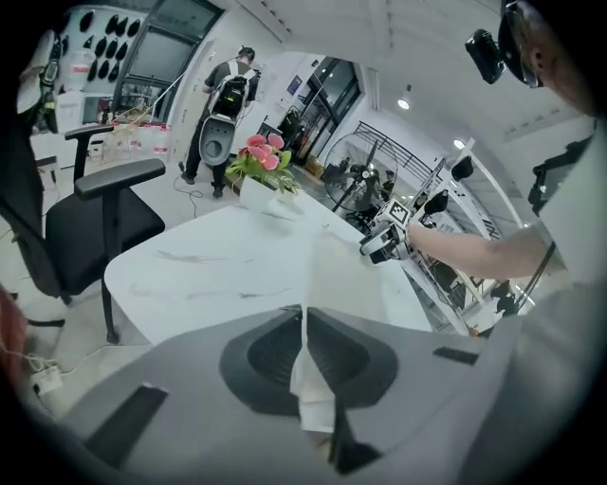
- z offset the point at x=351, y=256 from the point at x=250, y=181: 158 millimeters.
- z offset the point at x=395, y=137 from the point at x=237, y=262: 4777 millimeters.
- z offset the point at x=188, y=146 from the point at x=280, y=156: 1339 millimeters.
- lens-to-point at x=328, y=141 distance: 5641 millimeters.
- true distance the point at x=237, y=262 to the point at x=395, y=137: 7874 millimeters.
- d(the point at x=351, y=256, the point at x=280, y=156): 325 millimeters.
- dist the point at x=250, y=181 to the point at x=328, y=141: 6987 millimeters.
